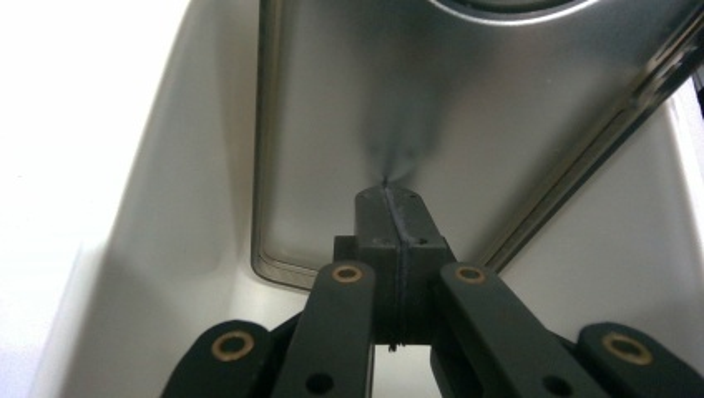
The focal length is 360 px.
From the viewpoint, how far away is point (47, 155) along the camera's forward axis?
147 millimetres

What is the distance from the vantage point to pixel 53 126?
151mm

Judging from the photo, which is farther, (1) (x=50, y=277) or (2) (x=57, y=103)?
(2) (x=57, y=103)

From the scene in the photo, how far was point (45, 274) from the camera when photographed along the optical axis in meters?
0.132

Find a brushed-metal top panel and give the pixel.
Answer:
(399, 100)

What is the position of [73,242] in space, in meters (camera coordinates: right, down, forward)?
(-0.106, 0.017, 0.137)

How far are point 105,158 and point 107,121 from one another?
0.058 ft

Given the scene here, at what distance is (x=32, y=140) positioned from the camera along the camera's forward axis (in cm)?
14.8

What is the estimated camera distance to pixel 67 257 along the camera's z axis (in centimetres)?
13.5

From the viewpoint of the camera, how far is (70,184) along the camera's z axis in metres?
0.144

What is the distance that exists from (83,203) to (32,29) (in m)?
0.092

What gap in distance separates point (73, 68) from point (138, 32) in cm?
3.3

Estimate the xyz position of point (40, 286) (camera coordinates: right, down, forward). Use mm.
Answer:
(-113, 32, 130)

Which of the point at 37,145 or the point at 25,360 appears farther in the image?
the point at 37,145

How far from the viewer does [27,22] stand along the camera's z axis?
16.6 centimetres

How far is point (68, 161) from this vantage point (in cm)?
14.7

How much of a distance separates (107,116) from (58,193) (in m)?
0.038

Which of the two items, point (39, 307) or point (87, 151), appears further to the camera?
point (87, 151)
